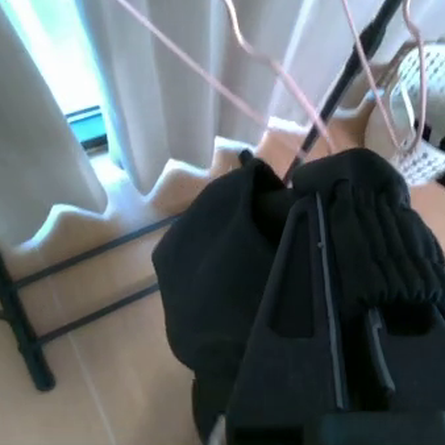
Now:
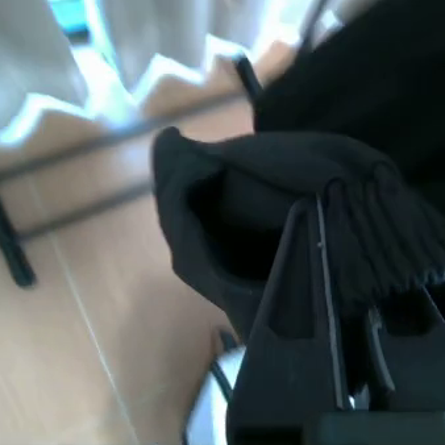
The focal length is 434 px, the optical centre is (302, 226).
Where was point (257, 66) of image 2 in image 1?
[260, 159]
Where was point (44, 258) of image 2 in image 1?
[63, 359]
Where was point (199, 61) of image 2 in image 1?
[209, 162]
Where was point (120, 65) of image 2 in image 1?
[133, 169]
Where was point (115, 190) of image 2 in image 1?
[130, 287]
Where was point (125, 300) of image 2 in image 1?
[142, 396]
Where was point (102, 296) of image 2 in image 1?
[119, 394]
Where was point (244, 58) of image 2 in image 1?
[247, 153]
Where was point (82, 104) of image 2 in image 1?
[98, 208]
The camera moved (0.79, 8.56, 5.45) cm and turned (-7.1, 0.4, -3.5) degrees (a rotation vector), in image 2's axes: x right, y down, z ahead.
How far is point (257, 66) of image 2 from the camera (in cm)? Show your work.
In image 1: (260, 159)
Lens distortion: small
With the camera's turn undone = (260, 159) rotated by (7.1, -0.4, 3.5) degrees = (262, 100)
Shift in y = 100 - 66 = 34 px
Pixels from centre = 100 - 226 = -126 px
Depth = (focal length × move down - pixels from centre × move ahead) / shift = (434 × 8.56 - (-126) × 5.45) / 34 = (3715.04 - (-686.7)) / 34 = 4401.74 / 34 = 129.5 cm
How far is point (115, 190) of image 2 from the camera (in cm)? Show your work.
In image 1: (130, 287)
Lens distortion: small
With the camera's turn undone = (130, 287) rotated by (7.1, -0.4, 3.5) degrees = (126, 222)
Shift in y = 222 - 190 = 32 px
Pixels from centre = 222 - 226 = -4 px
Depth = (focal length × move down - pixels from centre × move ahead) / shift = (434 × 8.56 - (-4) × 5.45) / 32 = (3715.04 - (-21.8)) / 32 = 3736.84 / 32 = 116.8 cm
